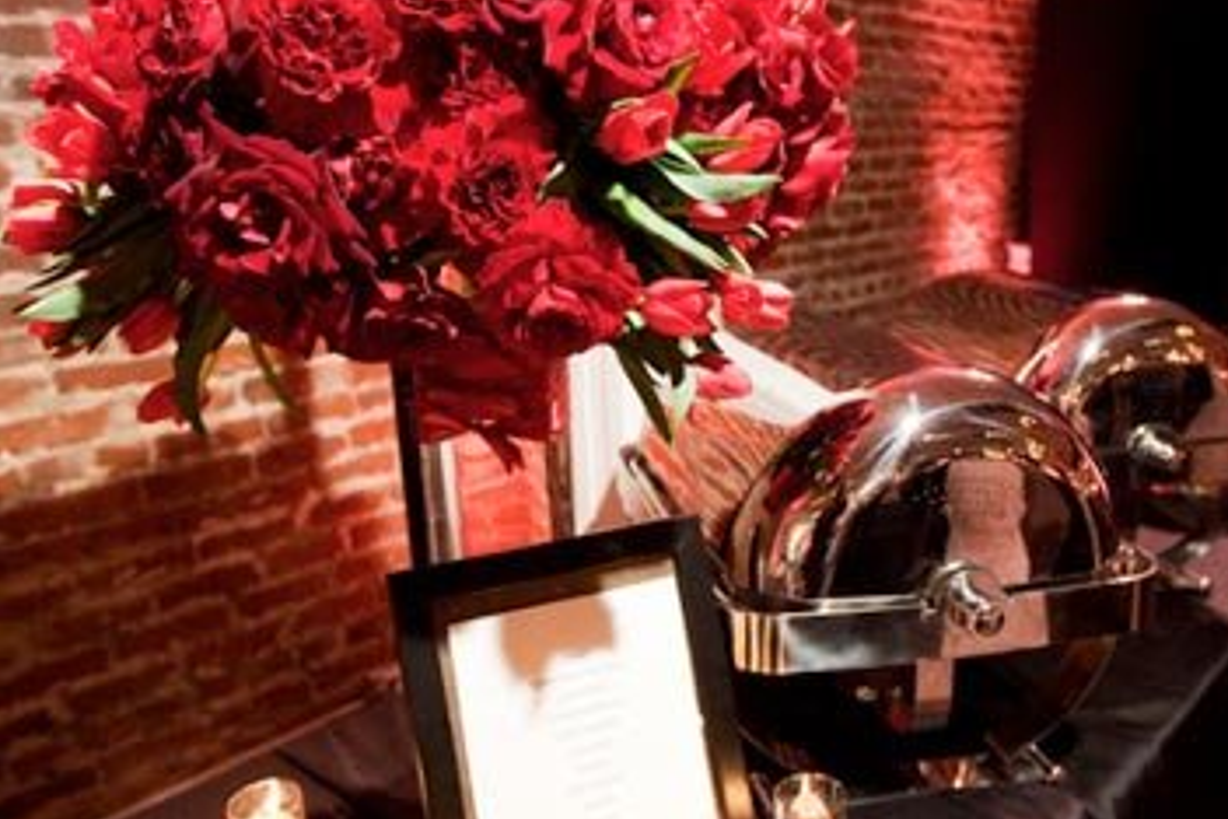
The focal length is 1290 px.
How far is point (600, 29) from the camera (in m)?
0.622
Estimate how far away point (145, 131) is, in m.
0.621
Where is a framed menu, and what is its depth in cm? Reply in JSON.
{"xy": [572, 736], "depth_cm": 72.7}
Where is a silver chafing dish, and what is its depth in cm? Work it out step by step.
Position in the image: (907, 568)
Edge pixels: (634, 449), (1110, 652)
Size in pixels = sqrt((1110 - 634)^2 + (652 - 449)^2) = 517 px
Physical size: about 33.8 cm
Depth = focal length * physical size / size in pixels = 1290 * 33.8 / 517 = 84.3 cm
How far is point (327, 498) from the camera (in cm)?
175.1
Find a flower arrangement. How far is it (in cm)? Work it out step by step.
Position in the image: (435, 117)
Edge pixels: (36, 131), (848, 96)
Size in pixels = sqrt((848 - 36)^2 + (131 - 96)^2) = 813 px
Physical size: about 39.8 cm
Depth = focal length * physical size / size in pixels = 1290 * 39.8 / 813 = 63.2 cm
